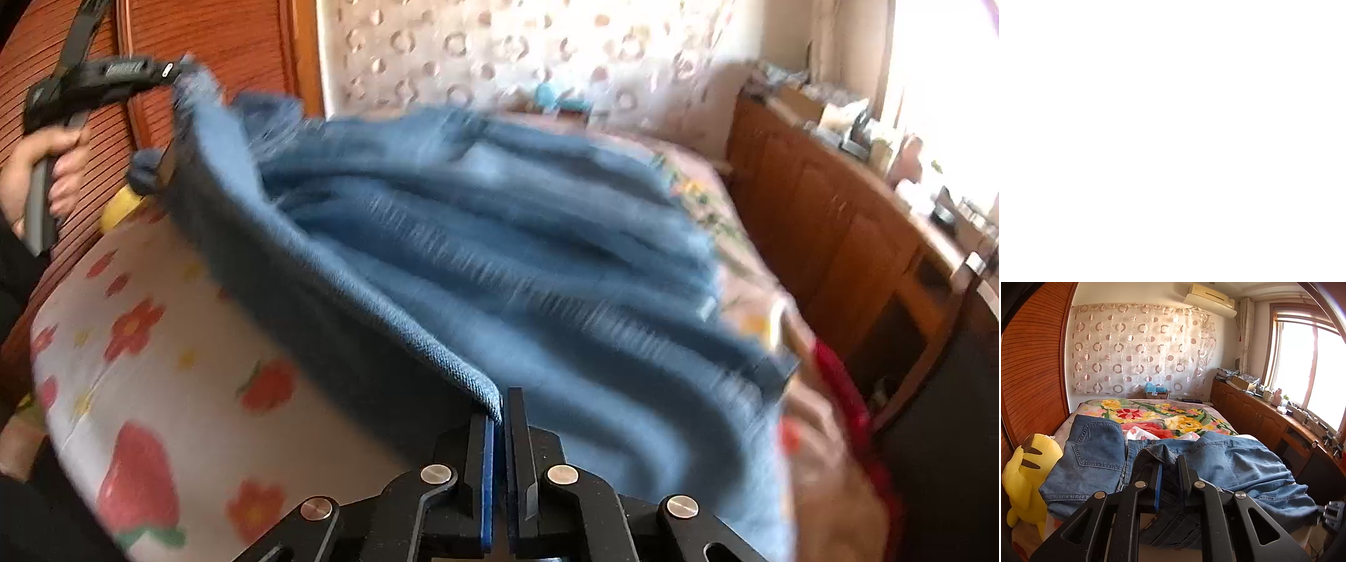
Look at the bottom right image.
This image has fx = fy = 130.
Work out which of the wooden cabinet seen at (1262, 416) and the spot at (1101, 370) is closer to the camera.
The wooden cabinet seen at (1262, 416)
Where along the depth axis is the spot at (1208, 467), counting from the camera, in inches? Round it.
11 inches
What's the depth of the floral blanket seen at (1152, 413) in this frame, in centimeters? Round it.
113 centimeters
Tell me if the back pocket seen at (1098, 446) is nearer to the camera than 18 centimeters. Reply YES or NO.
NO
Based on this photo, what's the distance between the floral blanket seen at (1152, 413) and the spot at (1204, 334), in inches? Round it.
61 inches
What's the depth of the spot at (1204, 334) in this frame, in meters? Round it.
1.65 meters
